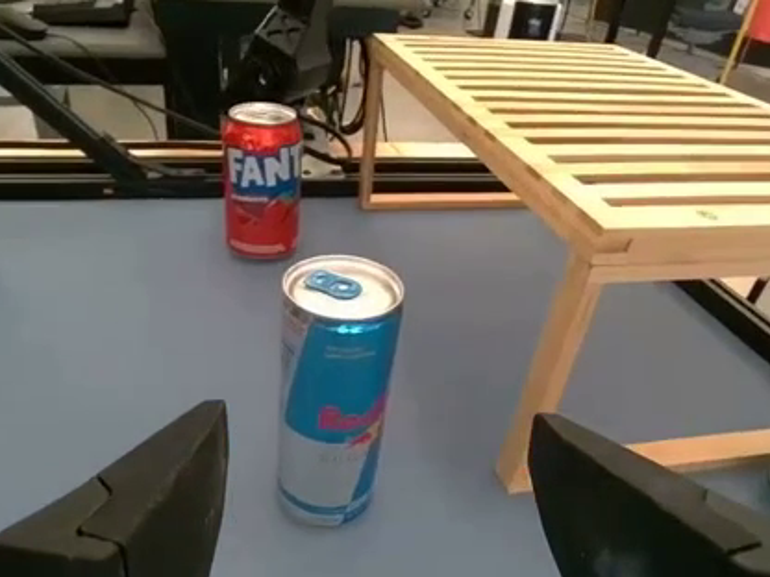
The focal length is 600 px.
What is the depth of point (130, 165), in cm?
60.4
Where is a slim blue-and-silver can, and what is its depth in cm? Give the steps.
Location: (339, 392)
Endpoints: (280, 389), (388, 392)
Size in the image = √((388 − 280)² + (392 − 389)²) = 108 px
True size ≈ 4.8 cm
Distance from the camera = focal length × true size ÷ size in the image = 600 × 4.8 ÷ 108 = 26.7 cm
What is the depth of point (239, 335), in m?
0.442
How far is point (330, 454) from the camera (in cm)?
28.0
